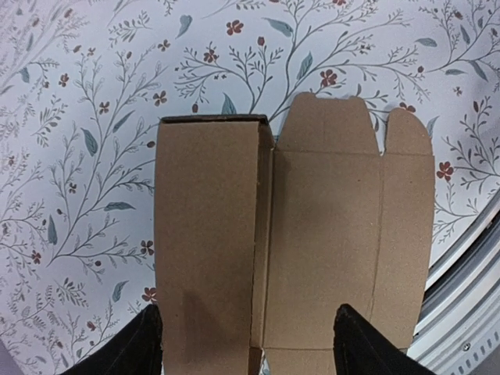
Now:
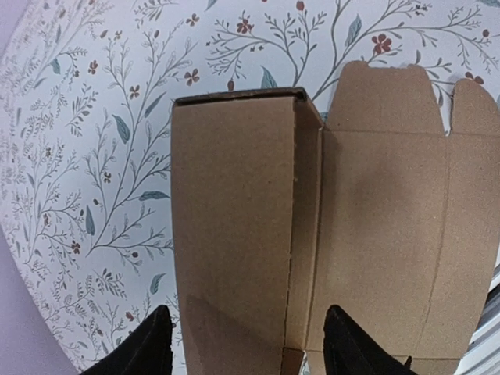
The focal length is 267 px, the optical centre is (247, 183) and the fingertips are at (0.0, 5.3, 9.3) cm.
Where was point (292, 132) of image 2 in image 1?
[256, 149]
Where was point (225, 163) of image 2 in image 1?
[202, 171]
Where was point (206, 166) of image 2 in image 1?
[186, 173]
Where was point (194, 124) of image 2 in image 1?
[177, 139]
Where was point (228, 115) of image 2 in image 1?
[207, 133]
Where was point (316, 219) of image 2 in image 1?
[268, 227]
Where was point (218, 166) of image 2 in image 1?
[196, 173]
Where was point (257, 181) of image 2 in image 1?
[228, 186]
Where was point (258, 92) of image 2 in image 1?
[231, 117]
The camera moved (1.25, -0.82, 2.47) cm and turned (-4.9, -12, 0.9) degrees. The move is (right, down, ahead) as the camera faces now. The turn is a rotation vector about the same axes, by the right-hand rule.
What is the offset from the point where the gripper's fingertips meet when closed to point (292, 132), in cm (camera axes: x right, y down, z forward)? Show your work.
Same point in image 1: (256, 149)
Lens distortion: small
With the camera's turn undone = (256, 149) rotated by (4.9, 12, -0.9) degrees = (313, 123)
Parallax in x = 313 - 292 = 21 px
Pixels from centre = 313 - 247 = 66 px
Depth = (focal length * move right - pixels from centre * move ahead) / parallax = (267 * 1.25 - 66 * 2.47) / 21 = (333.75 - 163.02) / 21 = 170.73 / 21 = 8.1 cm
Right of the camera = (x - centre x) * depth / focal length = (292 - 247) * 8.1 / 267 = 1.4 cm
Down from the camera = (y - centre y) * depth / focal length = (132 - 183) * 8.1 / 267 = -1.5 cm
Offset = (right, down, depth) - fingertips = (1.4, -1.5, 8.1) - (0.0, 5.3, 9.3) = (1.4, -6.8, -1.2) cm
Between the fingers? no
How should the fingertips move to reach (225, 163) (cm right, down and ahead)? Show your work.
Same point in image 1: (202, 171)
Lens distortion: small
With the camera's turn undone = (202, 171) rotated by (4.9, 12, -0.9) degrees = (258, 148)
Parallax in x = 258 - 225 = 33 px
Pixels from centre = 258 - 247 = 11 px
Depth = (focal length * move right - pixels from centre * move ahead) / parallax = (267 * 1.25 - 11 * 2.47) / 33 = (333.75 - 27.17) / 33 = 306.58 / 33 = 9.3 cm
Right of the camera = (x - centre x) * depth / focal length = (225 - 247) * 9.3 / 267 = -0.8 cm
Down from the camera = (y - centre y) * depth / focal length = (163 - 183) * 9.3 / 267 = -0.7 cm
Offset = (right, down, depth) - fingertips = (-0.8, -0.7, 9.3) - (0.0, 5.3, 9.3) = (-0.8, -6.0, 0.0) cm
Between the fingers? no
